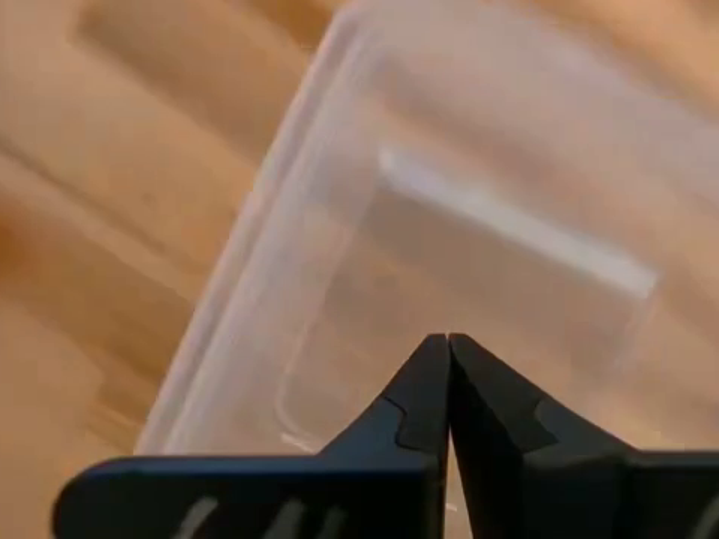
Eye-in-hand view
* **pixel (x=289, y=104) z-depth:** 17.8 cm
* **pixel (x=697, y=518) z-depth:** 3.3 cm
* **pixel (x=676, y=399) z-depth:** 19.4 cm
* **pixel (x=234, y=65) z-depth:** 17.7 cm
